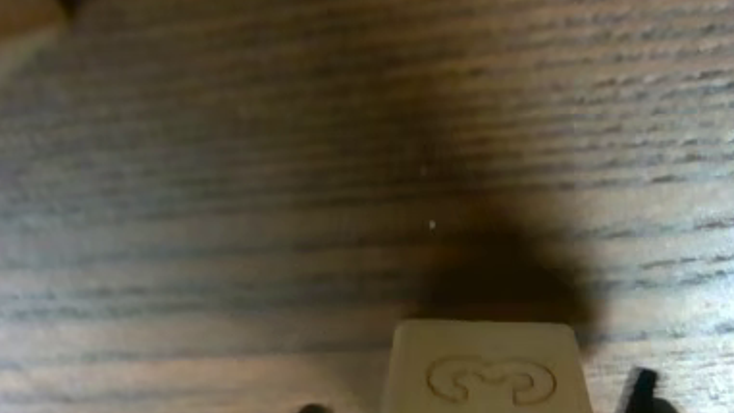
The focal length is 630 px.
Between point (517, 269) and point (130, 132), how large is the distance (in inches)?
2.48

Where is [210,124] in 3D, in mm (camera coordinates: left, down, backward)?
(23, -12, -96)

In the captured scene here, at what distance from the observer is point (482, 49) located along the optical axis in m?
0.09

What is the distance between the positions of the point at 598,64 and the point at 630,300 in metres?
0.04

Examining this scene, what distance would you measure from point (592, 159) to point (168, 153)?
0.209 ft

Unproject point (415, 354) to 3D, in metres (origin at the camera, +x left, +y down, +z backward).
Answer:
(-0.008, 0.023, -0.095)

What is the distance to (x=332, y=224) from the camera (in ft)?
0.33

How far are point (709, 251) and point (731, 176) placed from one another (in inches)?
0.50

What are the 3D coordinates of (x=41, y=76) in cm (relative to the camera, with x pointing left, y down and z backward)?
(4.7, -1.9, -9.7)

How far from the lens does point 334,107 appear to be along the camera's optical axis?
0.301ft

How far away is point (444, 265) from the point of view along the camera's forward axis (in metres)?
0.10

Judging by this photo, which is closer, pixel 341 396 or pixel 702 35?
pixel 702 35

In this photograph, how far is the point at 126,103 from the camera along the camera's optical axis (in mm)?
97

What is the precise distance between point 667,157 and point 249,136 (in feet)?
0.20

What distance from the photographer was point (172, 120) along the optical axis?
0.10m

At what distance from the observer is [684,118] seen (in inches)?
3.32

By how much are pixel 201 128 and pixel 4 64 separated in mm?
26

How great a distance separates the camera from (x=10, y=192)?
10.6cm

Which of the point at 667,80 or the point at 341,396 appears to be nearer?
the point at 667,80

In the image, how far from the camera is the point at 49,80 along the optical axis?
0.317 ft
